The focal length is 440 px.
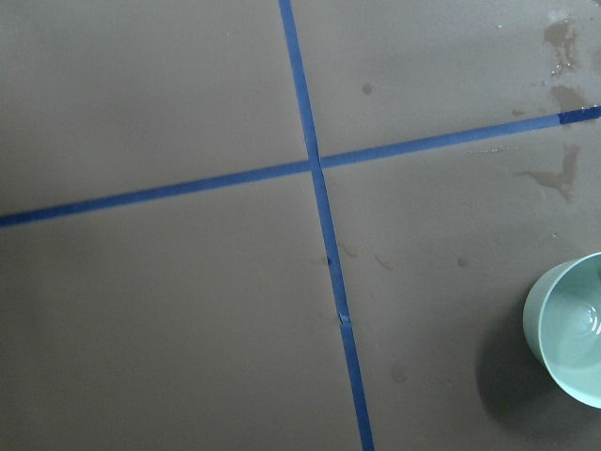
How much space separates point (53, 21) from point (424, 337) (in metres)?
0.395

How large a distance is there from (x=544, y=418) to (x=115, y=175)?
0.411 metres

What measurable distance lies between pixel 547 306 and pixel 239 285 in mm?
258

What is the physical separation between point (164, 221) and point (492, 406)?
1.028 ft

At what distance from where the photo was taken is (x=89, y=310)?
0.349 meters

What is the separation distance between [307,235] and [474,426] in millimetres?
214

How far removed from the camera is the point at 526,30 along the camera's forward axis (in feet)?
1.202

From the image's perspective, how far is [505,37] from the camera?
36.5 cm

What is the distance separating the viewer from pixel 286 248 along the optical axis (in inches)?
14.08

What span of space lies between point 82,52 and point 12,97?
0.214 ft

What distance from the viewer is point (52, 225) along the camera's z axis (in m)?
0.346

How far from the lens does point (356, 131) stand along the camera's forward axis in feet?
1.180

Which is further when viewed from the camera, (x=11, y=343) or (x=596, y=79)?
(x=596, y=79)

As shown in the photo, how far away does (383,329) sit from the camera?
363 millimetres

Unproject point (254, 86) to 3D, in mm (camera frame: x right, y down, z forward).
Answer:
(-37, -115, 355)

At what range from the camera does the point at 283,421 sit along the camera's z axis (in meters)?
0.358

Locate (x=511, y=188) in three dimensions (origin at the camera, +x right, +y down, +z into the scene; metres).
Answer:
(0.177, -0.033, 0.368)

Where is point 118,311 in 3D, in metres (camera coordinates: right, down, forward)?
(-0.146, 0.067, 0.350)

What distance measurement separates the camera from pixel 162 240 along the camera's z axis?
1.154 feet
